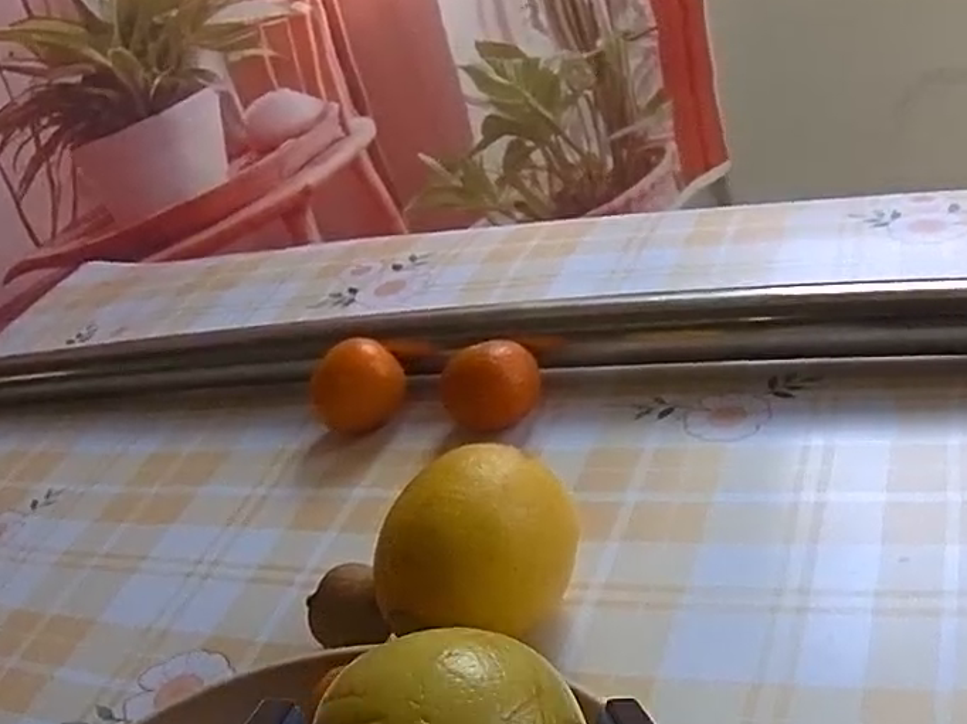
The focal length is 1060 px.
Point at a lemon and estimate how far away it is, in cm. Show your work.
Position in the image: (479, 546)
Edge pixels: (379, 532), (576, 544)
Size in pixels = sqrt((576 - 379)^2 + (544 - 532)^2) = 197 px
Real size ≈ 5.4 cm
Distance from the camera = focal length * real size / size in pixels = 1060 * 5.4 / 197 = 29.1 cm
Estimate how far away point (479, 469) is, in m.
0.29
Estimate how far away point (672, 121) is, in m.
1.20
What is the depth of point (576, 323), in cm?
39.9
